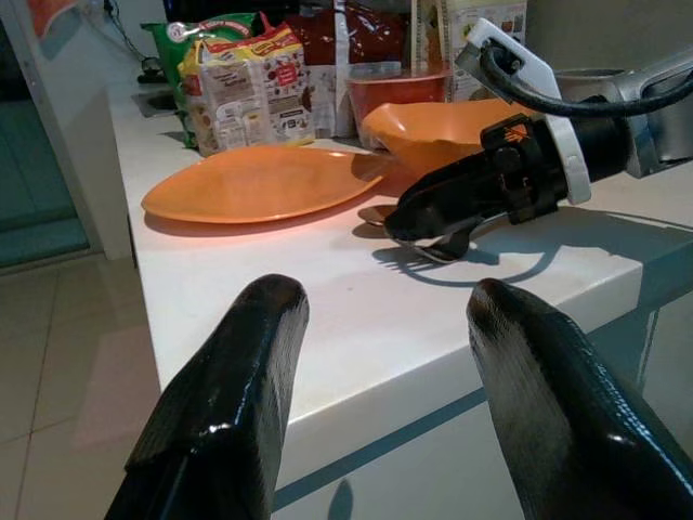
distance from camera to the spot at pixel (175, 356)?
The z-distance from the camera to the spot at pixel (175, 356) is 22.5 cm.
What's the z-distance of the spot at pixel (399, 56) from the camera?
The distance from the camera to the spot at pixel (399, 56) comes out to 61.1 cm.
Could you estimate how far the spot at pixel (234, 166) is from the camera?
The spot at pixel (234, 166) is at a depth of 50.7 cm.
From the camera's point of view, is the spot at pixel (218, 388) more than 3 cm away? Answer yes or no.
Yes.
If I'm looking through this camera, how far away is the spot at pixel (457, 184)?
The z-distance from the camera to the spot at pixel (457, 184) is 26.2 cm.
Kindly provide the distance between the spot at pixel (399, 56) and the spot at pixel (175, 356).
The Euclidean distance from the spot at pixel (399, 56) to the spot at pixel (175, 356) measures 53.3 cm.
